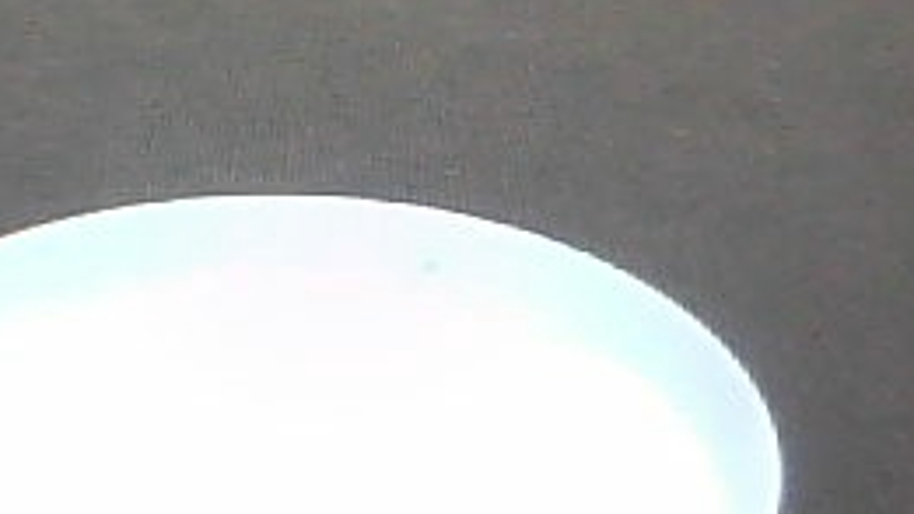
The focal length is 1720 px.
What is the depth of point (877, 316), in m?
0.390
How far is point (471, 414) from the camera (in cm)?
34.9
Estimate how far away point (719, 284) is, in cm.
40.5
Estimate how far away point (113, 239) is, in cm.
39.3
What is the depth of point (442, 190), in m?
0.460
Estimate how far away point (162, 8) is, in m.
0.609
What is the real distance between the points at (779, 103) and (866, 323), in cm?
13.8
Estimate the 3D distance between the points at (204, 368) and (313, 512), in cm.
6.1
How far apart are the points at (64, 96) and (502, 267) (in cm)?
19.2
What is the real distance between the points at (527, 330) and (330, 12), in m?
0.245
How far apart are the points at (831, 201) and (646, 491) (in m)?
0.158
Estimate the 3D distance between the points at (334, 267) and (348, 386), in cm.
4.6
